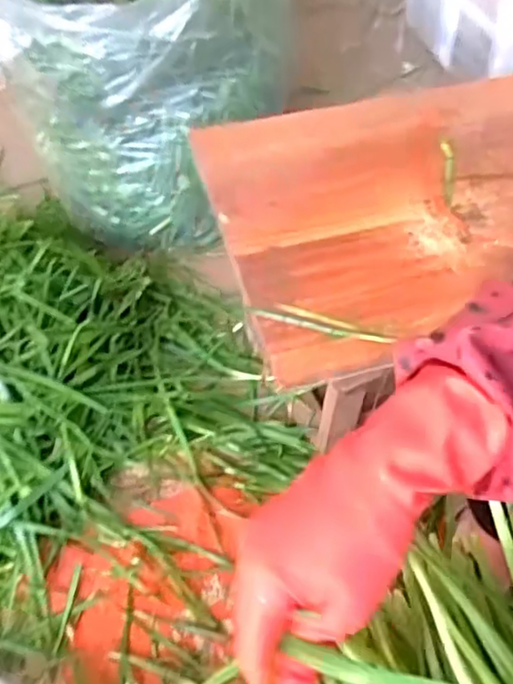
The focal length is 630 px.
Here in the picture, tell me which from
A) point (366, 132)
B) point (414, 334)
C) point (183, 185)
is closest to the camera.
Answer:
point (414, 334)

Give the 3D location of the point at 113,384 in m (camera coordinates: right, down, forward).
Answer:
(-0.191, 0.060, 0.863)

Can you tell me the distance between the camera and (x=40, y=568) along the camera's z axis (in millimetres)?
768

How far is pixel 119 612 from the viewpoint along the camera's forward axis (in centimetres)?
73.7

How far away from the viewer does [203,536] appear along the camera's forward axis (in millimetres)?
793

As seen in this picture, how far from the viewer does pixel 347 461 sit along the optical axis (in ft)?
0.945

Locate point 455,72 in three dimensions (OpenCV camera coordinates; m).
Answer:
(0.433, -0.583, 1.366)

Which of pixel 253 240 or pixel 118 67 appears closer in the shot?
pixel 253 240

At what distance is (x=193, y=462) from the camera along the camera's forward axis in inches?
33.57

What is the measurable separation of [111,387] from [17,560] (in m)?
0.241

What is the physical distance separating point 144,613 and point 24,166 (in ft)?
2.848

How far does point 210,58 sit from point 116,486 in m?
0.602

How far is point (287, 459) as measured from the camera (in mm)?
844

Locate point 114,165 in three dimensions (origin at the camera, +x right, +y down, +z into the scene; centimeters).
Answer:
(-21.5, -26.9, 99.8)

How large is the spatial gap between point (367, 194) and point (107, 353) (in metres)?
0.413

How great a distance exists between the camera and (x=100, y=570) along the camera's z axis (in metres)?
0.754

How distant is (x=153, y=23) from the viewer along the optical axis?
83.8 cm

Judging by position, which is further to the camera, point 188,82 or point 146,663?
point 188,82

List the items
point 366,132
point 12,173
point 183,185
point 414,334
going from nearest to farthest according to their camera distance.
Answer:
point 414,334, point 366,132, point 183,185, point 12,173

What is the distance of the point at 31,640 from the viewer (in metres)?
0.718

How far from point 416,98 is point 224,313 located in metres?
0.418

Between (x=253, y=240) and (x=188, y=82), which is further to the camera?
(x=188, y=82)

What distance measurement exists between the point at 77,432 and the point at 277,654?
582 millimetres
